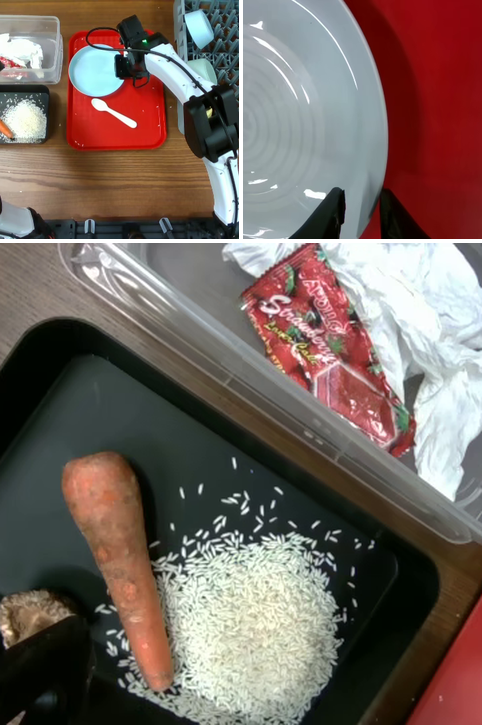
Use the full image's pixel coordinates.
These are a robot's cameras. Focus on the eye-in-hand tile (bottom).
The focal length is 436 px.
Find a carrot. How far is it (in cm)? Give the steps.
Pixel: (118, 563)
Edges: (86, 456), (166, 637)
Size in pixels = √((166 - 86)² + (637 - 456)²) = 198 px
Physical size ≈ 11.6 cm
Depth = focal length × physical size / size in pixels = 436 × 11.6 / 198 = 25.5 cm
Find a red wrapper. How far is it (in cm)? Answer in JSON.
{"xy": [325, 343], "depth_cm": 25.9}
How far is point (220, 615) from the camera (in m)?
0.277
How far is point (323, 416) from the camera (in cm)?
20.4
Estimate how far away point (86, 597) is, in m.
0.259
